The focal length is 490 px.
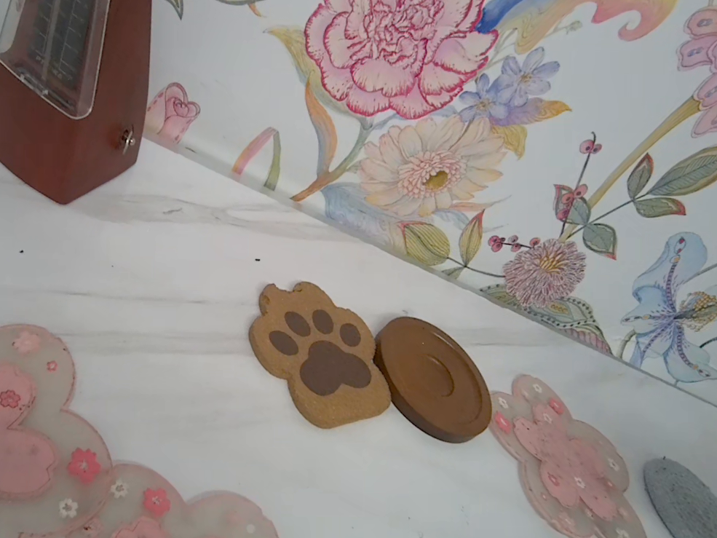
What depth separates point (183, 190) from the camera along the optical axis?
1.401ft

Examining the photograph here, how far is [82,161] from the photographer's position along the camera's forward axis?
1.089 feet

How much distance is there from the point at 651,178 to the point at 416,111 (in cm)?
24.4

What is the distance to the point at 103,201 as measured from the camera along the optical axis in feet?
1.185

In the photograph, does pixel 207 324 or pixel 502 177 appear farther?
pixel 502 177

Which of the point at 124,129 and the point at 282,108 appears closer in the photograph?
the point at 124,129

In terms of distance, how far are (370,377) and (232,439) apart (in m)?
0.137

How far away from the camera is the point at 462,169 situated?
56.5 centimetres

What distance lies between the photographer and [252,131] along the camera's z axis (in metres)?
0.506

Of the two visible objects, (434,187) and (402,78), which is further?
(434,187)

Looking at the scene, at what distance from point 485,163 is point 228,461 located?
40.0 centimetres

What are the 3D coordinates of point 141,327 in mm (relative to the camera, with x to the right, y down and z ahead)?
(-146, 37, 307)

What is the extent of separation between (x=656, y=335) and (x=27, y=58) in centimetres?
75.0

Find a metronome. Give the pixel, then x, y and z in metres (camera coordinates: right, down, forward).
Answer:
[61,78], at (-0.199, -0.123, 0.301)

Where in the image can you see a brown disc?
[434,380]

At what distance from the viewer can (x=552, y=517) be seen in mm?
422

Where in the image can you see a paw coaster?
(322,356)

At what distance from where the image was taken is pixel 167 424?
27.5cm

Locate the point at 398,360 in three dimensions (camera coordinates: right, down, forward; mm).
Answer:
(28, 72, 428)

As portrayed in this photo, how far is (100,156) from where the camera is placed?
13.74 inches
